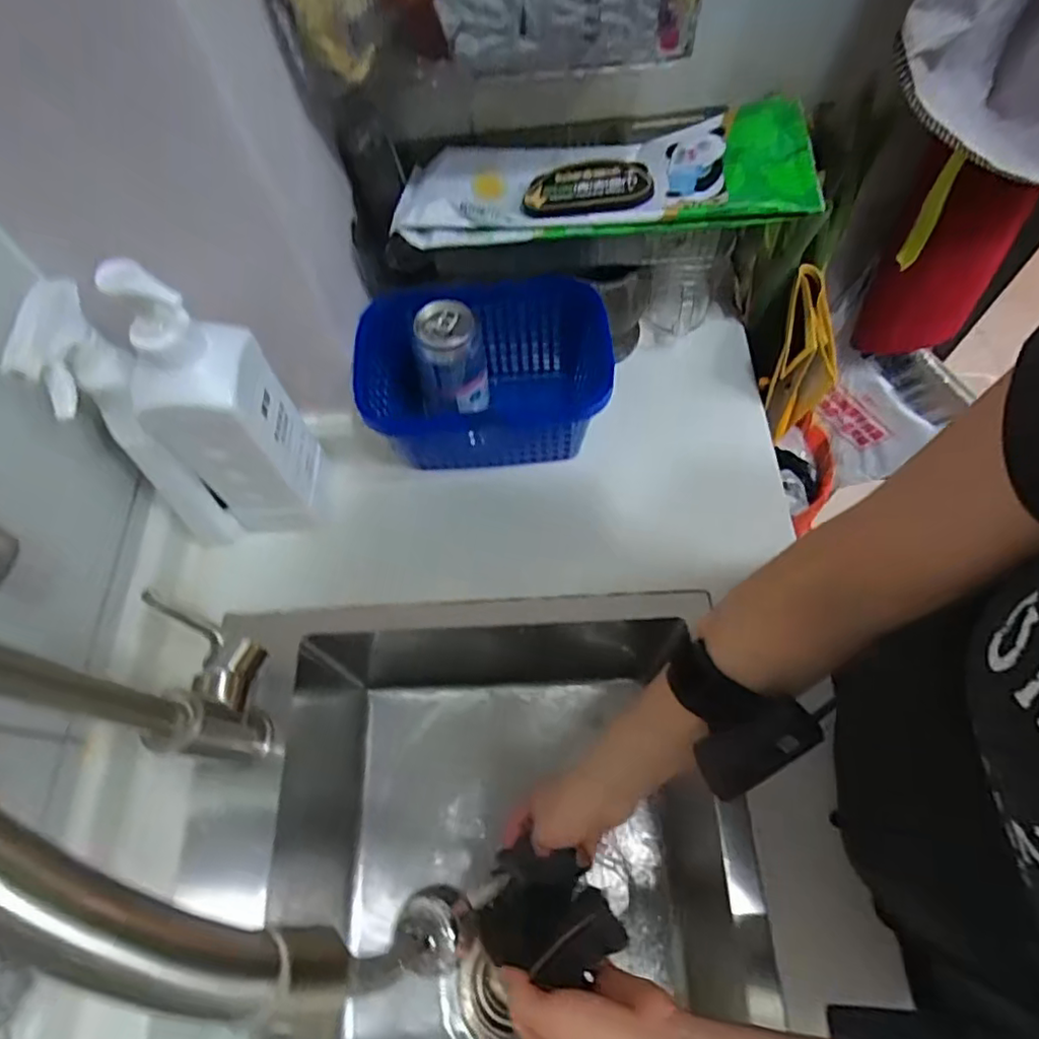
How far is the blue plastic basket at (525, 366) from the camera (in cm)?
60.6
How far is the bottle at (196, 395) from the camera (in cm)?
49.6
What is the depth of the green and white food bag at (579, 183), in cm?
53.3
